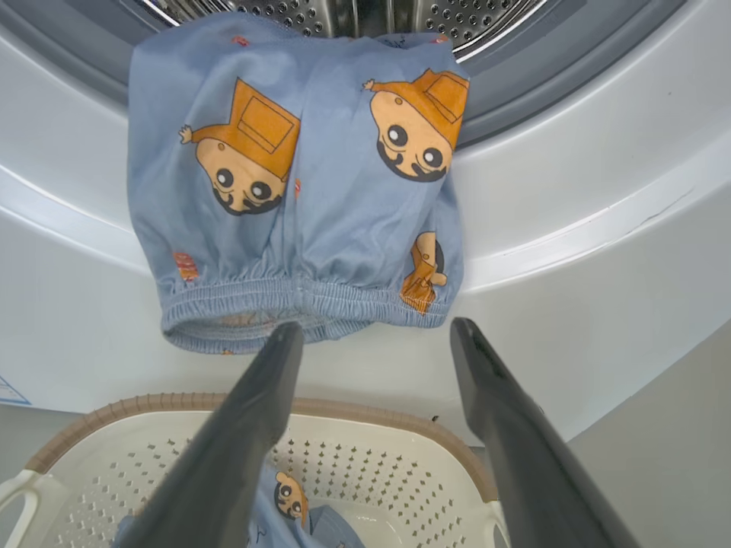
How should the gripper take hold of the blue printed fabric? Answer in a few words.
Gently pinch a loose fold.

distance from the washing machine at 585,191 to the point at 326,221? Report lengths in mm.
Around 130 mm.

What is the Euclidean distance between the spot at 588,262 and the spot at 309,391? Report lengths in mm.
Around 219 mm.

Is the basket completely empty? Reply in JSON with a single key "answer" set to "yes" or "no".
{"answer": "no"}

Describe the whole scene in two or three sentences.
Blue fabric printed with cartoon faces in orange hats hangs out of the round opening of a white front-loading laundry machine. Below it is a cream plastic basket with small holes and a brown rim, holding more of the same kind of fabric. Two dark, blurry gripper fingers reach in from the bottom of the view.

How much further away from here is the spot at 39,318 than the point at 326,221? Report lengths in mm.
Around 84 mm.

Calculate the distance from the spot at 477,143 to the spot at 39,318. Report lengths in mm.
Around 282 mm.

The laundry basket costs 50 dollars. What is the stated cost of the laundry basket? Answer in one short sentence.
The laundry basket costs 50 dollars.

